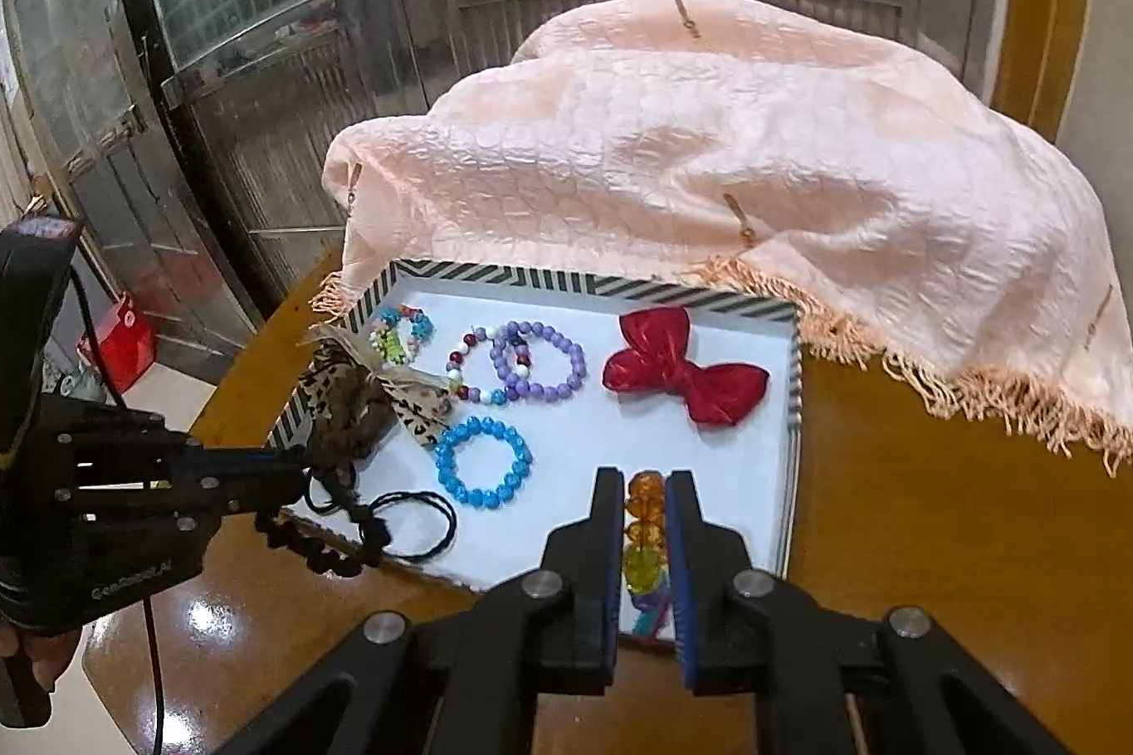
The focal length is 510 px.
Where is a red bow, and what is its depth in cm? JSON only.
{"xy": [720, 394], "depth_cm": 30.8}
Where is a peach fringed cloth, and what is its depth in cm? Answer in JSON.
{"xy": [715, 139], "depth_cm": 39.5}
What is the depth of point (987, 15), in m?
0.41
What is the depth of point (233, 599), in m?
0.23
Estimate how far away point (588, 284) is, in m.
0.37
